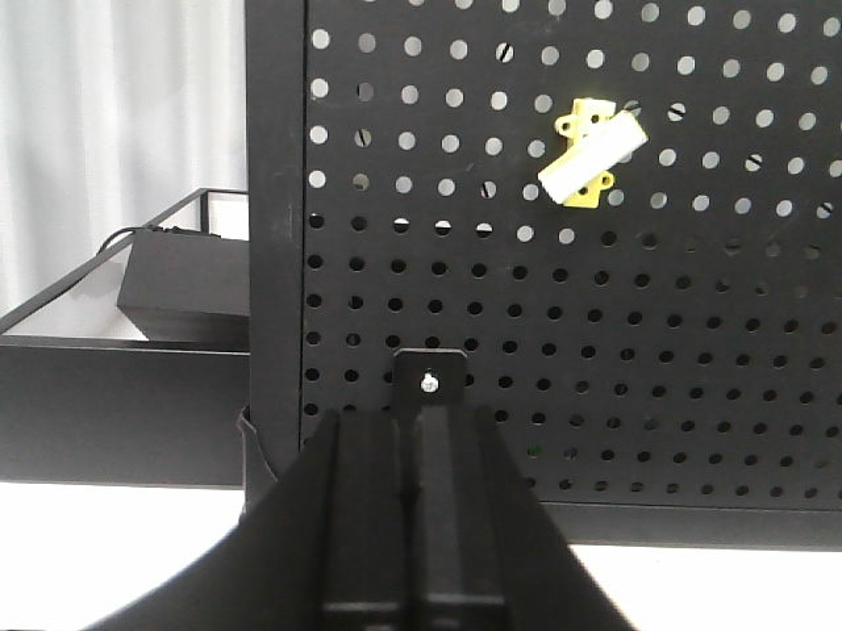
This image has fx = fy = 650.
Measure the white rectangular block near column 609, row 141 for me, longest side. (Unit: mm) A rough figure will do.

~37 millimeters.

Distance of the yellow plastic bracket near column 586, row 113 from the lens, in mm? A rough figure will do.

~226 millimeters.

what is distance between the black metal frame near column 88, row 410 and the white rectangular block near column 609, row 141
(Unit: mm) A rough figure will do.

~249 millimeters.

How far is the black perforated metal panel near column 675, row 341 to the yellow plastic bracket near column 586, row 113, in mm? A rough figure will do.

~99 millimeters.

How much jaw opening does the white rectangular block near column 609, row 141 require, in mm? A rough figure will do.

~13 millimeters.

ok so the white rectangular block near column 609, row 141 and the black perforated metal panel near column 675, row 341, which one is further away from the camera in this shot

The black perforated metal panel.

